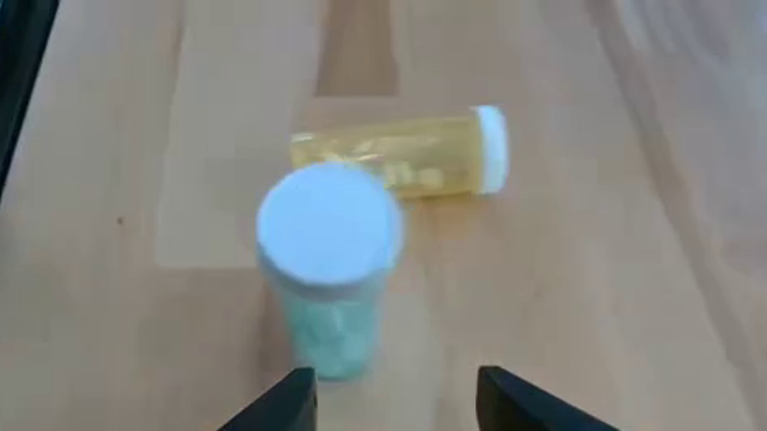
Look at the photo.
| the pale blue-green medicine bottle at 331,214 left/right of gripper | left |
